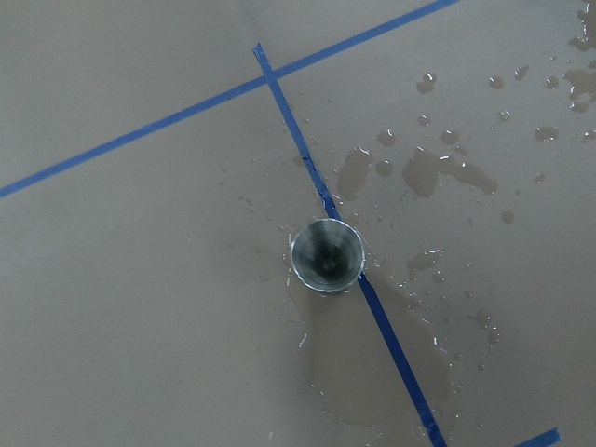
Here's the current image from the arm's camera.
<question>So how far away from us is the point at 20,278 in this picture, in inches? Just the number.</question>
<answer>16.5</answer>
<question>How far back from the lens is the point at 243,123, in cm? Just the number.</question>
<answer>43.2</answer>
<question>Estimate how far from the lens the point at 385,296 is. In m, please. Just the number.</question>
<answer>0.386</answer>
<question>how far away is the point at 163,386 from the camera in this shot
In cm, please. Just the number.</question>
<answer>38.6</answer>
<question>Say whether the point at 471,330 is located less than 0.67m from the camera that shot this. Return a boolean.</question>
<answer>true</answer>
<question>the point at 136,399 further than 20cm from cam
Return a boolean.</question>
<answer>true</answer>
